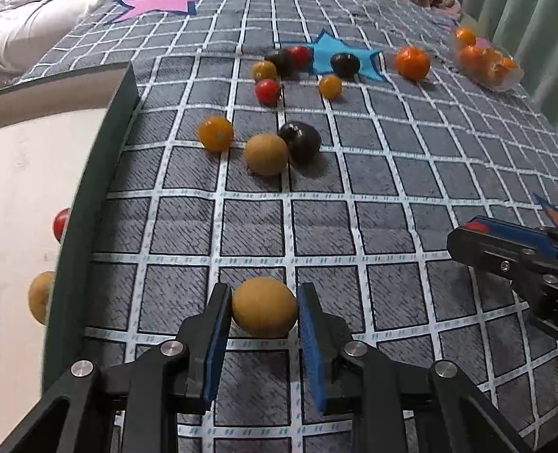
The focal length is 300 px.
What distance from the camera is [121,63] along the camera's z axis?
0.19m

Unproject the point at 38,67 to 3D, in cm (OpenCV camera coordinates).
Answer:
(-30.5, -20.2, 24.8)

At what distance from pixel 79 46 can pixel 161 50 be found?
147 millimetres

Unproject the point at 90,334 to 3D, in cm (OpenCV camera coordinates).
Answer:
(-9.3, 5.6, 12.1)

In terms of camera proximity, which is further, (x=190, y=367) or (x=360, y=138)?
(x=360, y=138)

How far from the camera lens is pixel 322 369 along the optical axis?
0.247 ft

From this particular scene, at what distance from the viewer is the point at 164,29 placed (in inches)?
11.85

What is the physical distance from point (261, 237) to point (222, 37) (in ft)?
0.85

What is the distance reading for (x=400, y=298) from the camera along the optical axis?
15.1 cm

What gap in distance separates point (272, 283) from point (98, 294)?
3.71 inches

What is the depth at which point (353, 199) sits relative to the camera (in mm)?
182

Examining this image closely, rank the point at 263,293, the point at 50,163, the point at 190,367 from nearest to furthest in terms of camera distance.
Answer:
the point at 190,367
the point at 263,293
the point at 50,163

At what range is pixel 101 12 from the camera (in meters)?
0.34

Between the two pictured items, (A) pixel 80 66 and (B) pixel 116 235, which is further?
(A) pixel 80 66

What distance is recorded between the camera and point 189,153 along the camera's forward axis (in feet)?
0.62

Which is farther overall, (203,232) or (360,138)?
(360,138)

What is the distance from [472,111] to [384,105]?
0.405ft

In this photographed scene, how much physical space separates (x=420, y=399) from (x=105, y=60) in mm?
380

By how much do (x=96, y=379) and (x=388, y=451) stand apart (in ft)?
0.24

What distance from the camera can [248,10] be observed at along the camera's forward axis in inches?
13.61

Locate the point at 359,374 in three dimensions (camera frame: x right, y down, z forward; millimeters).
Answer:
(22, 41, 73)

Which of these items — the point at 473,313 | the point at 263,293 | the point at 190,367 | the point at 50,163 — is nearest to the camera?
the point at 190,367

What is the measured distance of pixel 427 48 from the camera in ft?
1.11
